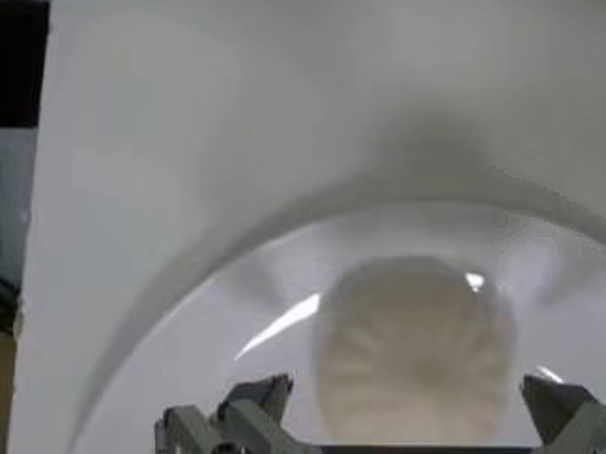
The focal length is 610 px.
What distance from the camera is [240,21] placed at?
30.3cm

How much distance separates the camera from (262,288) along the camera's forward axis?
0.267 m

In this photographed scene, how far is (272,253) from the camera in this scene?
0.264 m

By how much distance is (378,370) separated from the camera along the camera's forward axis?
0.889 ft

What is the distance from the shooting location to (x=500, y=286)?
0.849 ft

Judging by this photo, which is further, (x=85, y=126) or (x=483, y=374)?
(x=85, y=126)

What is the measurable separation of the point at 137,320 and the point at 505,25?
223 mm

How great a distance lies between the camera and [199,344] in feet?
0.881

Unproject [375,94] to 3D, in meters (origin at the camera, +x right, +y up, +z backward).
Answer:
(0.035, 0.063, -0.291)

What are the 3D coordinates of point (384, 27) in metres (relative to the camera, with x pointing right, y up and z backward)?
(0.040, 0.096, -0.294)

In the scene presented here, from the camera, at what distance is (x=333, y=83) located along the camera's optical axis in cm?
29.4

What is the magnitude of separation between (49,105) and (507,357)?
0.244 m

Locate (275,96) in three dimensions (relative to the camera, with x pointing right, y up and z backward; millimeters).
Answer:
(-12, 62, -296)

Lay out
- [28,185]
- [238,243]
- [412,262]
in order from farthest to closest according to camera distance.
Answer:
[28,185], [238,243], [412,262]

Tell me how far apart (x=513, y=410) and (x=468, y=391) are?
0.022 m

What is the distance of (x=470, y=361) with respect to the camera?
26.6cm

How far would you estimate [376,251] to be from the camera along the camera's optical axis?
0.264m

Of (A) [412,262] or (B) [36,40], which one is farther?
(B) [36,40]

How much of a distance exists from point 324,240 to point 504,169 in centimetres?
9.3

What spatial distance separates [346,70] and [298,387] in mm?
150

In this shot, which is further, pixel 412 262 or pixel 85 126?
pixel 85 126

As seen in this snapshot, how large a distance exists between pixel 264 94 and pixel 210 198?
0.183 ft

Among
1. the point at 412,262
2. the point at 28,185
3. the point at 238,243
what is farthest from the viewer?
the point at 28,185
